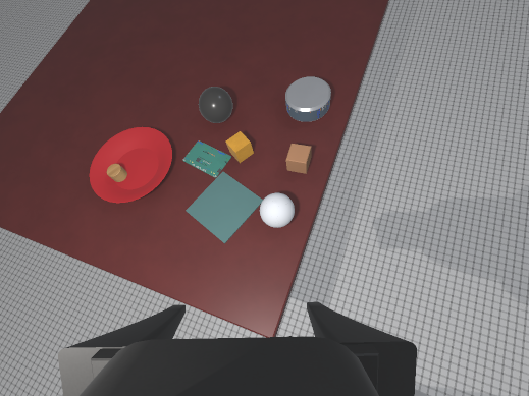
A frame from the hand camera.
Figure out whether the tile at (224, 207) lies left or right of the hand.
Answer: left
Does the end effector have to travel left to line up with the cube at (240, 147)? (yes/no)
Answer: yes
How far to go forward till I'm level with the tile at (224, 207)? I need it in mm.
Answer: 373
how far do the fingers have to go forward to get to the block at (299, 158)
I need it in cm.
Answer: 35.9
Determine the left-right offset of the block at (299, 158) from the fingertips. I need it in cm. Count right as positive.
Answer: +7.0
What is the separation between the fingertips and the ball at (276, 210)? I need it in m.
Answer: 0.300
